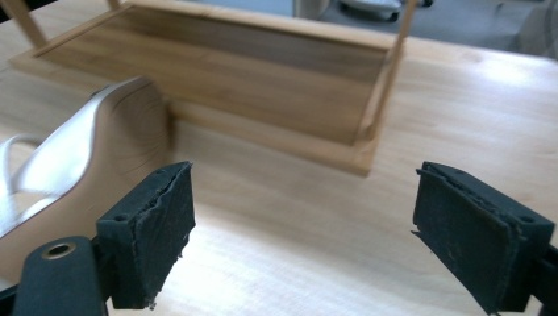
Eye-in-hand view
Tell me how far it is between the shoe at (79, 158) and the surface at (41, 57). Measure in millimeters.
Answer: 296 mm.
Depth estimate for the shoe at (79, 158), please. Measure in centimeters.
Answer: 18.5 cm.
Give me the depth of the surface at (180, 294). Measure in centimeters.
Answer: 18.1 cm.
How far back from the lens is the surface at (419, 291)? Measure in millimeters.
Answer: 178 mm.
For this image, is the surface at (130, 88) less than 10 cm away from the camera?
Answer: No.
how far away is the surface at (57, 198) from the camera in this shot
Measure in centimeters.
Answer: 16.9 cm.
